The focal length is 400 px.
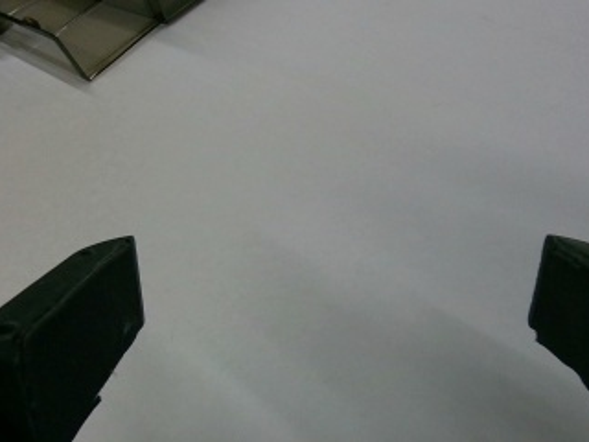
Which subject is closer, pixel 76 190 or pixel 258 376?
pixel 258 376

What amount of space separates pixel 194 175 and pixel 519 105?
0.148m

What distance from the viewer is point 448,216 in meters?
0.147

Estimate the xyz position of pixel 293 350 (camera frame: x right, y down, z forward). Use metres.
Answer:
(0.000, 0.042, 0.128)

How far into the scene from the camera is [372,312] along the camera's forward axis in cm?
13.1

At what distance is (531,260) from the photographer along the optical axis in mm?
132

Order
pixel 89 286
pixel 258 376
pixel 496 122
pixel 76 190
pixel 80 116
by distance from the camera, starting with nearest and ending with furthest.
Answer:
pixel 89 286, pixel 258 376, pixel 496 122, pixel 76 190, pixel 80 116

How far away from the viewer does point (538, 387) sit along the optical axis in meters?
0.110

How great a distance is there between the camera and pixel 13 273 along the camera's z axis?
0.167 m

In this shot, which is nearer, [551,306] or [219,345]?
[551,306]

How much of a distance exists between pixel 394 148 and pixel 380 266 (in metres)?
0.058

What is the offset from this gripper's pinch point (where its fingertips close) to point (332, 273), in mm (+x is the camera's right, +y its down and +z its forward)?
(4, 12, 30)

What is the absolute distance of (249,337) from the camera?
134 mm

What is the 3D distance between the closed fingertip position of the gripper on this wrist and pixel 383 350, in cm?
4.0

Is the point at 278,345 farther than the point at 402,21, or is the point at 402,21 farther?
the point at 402,21

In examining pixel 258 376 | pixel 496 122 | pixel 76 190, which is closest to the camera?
pixel 258 376

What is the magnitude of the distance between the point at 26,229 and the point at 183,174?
0.075 metres

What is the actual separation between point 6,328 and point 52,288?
0.010m

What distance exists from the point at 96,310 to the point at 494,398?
4.13 inches

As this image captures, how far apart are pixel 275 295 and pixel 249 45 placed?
165 millimetres

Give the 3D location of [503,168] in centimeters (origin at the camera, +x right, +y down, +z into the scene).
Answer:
(8.2, -2.1, 15.6)

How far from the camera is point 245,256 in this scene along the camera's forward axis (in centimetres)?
15.3

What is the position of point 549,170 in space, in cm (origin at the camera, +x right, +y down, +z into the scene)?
(9.8, -1.9, 15.2)

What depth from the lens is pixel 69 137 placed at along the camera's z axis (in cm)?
21.6

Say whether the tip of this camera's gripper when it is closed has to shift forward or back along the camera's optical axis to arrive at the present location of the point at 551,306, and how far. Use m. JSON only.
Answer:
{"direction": "back", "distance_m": 0.029}

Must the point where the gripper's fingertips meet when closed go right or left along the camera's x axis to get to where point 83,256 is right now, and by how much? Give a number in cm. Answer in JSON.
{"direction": "left", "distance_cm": 5.1}

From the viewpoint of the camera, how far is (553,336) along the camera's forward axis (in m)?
0.084
